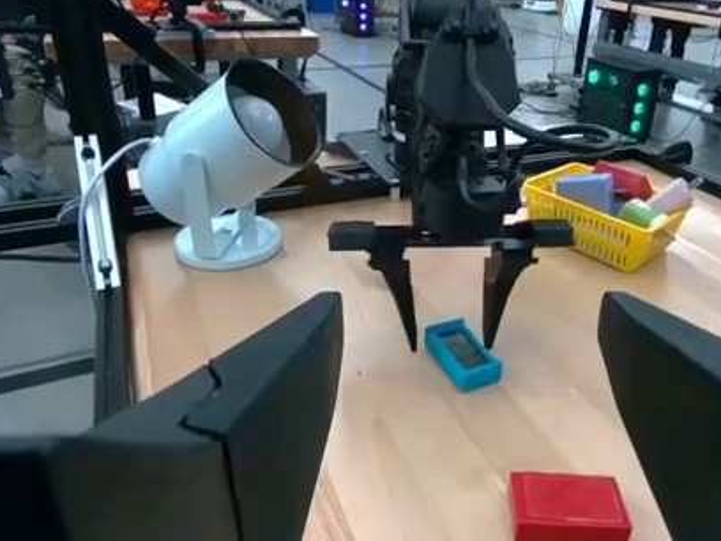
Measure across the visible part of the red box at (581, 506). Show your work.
True span ≈ 6.3 cm
Endpoints: (511, 506), (624, 506)
Apparent span = 624 - 511 = 113 px
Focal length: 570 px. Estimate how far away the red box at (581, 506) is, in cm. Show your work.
Depth = focal length · true span / apparent span = 570 · 6.3 / 113 = 31.8 cm
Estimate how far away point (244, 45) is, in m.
1.723
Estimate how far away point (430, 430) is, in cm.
37.5
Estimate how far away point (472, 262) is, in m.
0.576
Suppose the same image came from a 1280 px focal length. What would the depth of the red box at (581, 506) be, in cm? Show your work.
Depth = focal length · true span / apparent span = 1280 · 6.3 / 113 = 71.4 cm
